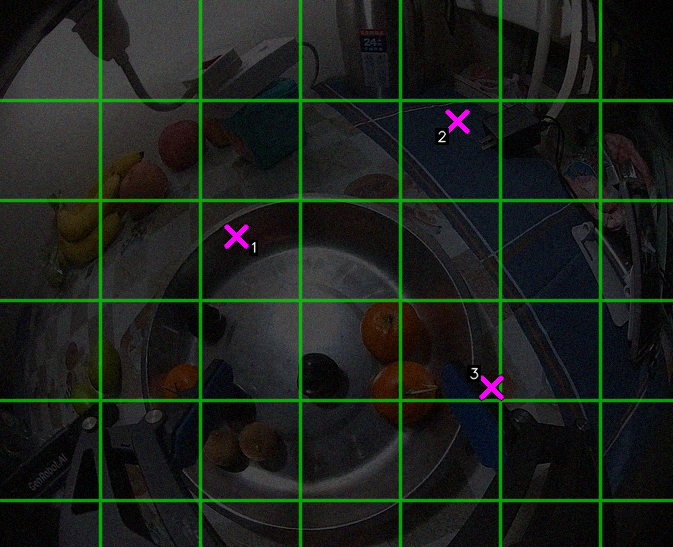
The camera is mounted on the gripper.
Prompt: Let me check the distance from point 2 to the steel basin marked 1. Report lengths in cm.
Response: approx. 30.3 cm

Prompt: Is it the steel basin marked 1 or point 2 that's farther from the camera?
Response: point 2

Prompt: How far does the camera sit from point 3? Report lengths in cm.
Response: approx. 14.0 cm

